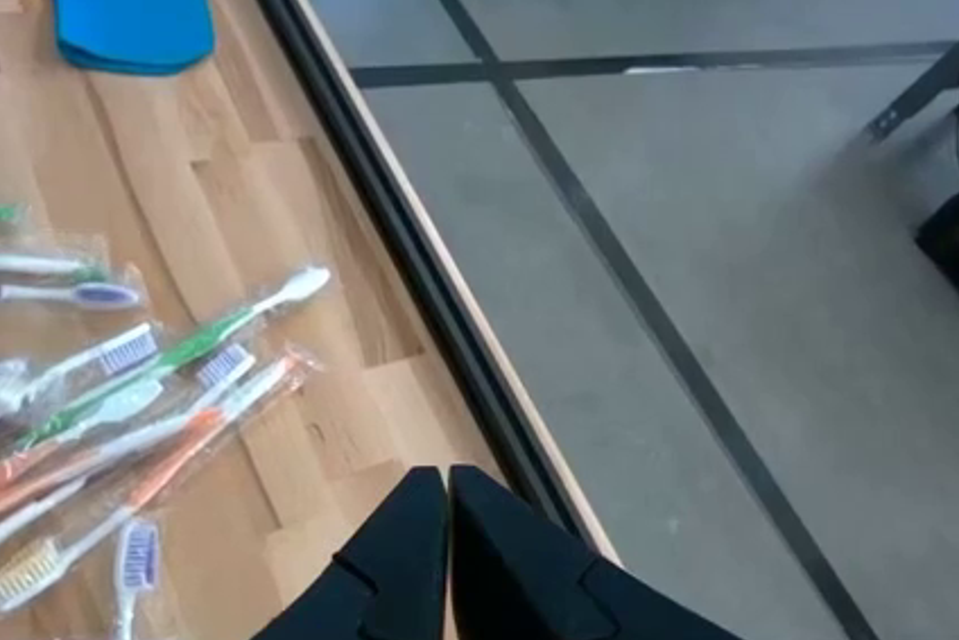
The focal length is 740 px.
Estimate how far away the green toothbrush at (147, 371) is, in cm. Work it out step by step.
Physical size ≈ 18.3 cm
Edges: (17, 445), (327, 271)
Apparent size = √((327 - 17)² + (445 - 271)²) = 355 px
Distance from the camera = focal length · physical size / apparent size = 740 · 18.3 / 355 = 38.1 cm
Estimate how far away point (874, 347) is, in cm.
198.2
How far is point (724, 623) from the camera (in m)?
1.421
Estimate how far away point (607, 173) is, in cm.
197.3
